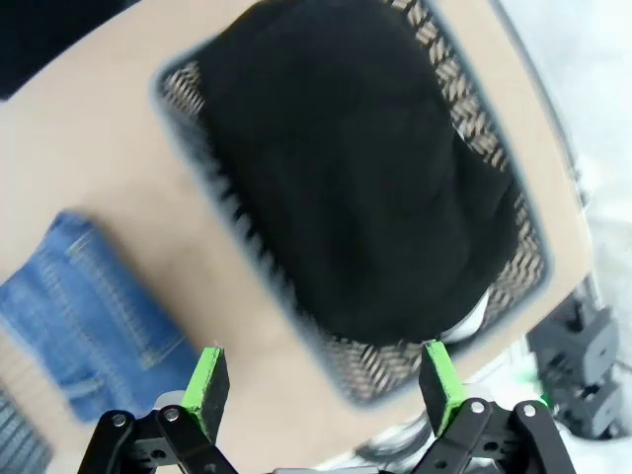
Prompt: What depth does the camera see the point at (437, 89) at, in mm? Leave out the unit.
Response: 160

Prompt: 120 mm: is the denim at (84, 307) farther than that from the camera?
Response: yep

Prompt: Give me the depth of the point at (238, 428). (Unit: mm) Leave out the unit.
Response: 384

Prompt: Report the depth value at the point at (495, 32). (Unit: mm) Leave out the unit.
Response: 364

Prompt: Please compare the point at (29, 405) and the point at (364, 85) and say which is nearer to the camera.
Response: point at (364, 85)

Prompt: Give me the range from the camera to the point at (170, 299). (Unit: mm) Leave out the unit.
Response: 348

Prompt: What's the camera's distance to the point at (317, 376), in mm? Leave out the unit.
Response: 389

